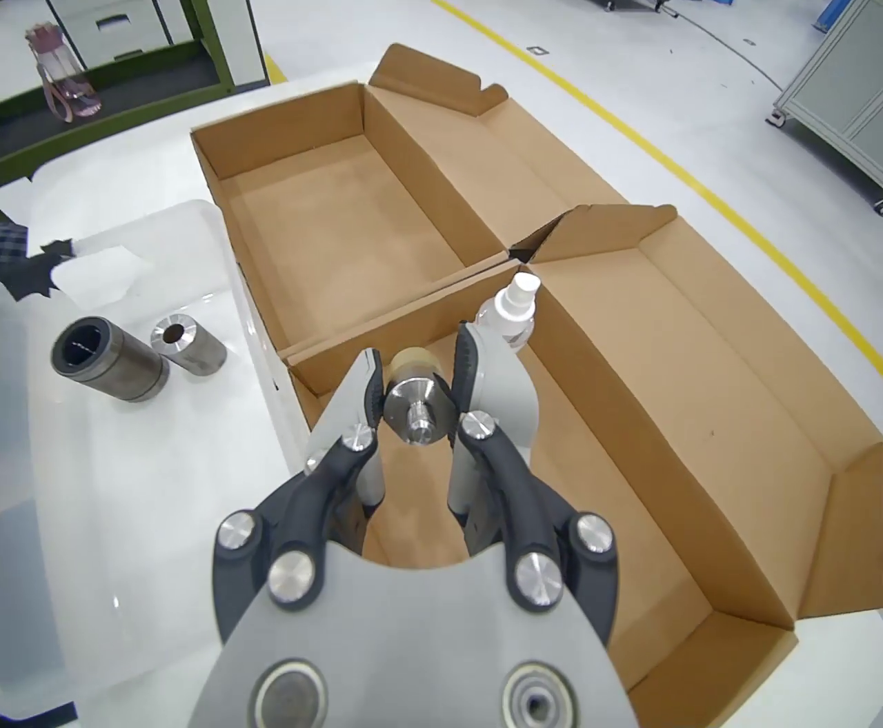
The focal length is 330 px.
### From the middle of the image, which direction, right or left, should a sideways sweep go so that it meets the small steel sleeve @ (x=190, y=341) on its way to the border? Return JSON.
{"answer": "left"}

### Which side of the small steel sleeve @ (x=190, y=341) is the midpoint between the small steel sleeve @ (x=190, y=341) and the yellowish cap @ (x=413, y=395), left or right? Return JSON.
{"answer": "right"}

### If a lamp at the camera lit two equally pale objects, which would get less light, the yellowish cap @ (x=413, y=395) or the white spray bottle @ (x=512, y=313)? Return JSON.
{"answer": "the white spray bottle"}

